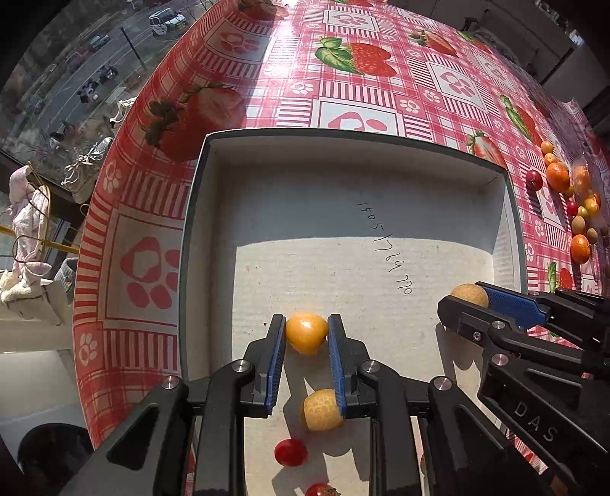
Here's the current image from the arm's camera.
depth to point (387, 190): 14.4cm.
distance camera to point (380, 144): 12.1cm.
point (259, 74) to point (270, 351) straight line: 22.5cm.
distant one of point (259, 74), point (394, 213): Point (259, 74).
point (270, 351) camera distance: 8.8cm.
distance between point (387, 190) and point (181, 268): 13.1cm.
